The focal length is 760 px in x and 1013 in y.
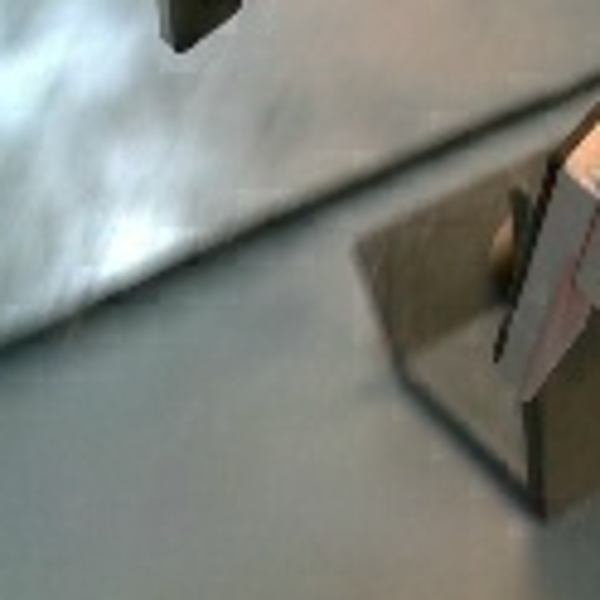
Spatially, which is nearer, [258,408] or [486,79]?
[258,408]

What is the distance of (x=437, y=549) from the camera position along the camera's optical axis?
21.4 cm

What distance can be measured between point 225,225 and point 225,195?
0.52 inches

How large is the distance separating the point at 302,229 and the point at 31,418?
0.16 metres

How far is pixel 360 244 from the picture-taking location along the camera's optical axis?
28.5 centimetres

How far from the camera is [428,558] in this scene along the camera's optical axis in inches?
8.37

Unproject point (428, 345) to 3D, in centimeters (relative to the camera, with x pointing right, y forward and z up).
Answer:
(4.7, 27.9, -1.3)

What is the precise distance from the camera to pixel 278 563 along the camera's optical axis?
22.4 centimetres

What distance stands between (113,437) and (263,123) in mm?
180

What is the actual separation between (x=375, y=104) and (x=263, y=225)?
8.9cm

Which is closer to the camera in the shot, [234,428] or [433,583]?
[433,583]

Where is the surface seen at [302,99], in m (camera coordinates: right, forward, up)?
(0.001, 0.432, 0.086)

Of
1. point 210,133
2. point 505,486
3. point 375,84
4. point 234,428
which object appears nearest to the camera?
point 505,486

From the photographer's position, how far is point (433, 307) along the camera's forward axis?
28.4 cm

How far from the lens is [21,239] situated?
382 mm

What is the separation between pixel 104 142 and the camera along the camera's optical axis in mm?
405

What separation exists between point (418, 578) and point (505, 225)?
128 mm

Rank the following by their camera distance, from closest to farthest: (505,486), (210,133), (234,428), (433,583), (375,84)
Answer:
(433,583) < (505,486) < (234,428) < (210,133) < (375,84)

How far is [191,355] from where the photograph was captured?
1.090 ft

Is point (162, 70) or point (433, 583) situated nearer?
point (433, 583)

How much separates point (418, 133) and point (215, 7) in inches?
11.37

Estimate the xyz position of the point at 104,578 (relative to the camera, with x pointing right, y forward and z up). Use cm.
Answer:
(-6.1, 23.6, -6.5)

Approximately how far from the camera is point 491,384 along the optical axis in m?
0.25
